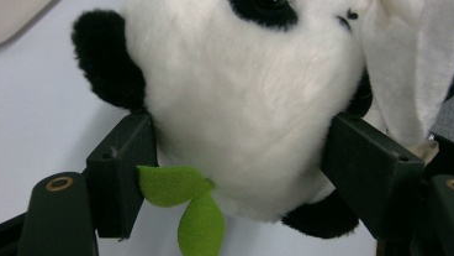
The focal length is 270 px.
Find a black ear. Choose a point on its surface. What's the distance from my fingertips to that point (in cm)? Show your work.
Where the fingertips would meet: pixel (238, 126), depth ≈ 11.4 cm
Black ear: pixel (105, 58), depth ≈ 8.4 cm
Forward = object depth - fingertip depth = 8.4 - 11.4 = -3.0 cm
Right of the fingertips ≈ -4.4 cm
Down from the fingertips ≈ -2.3 cm
Straight-line distance = √(forward² + right² + down²) = √((-3.0)² + (-4.4)² + (-2.3)²) = 5.8 cm
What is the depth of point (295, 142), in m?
0.08
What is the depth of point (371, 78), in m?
0.10
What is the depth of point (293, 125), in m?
0.08
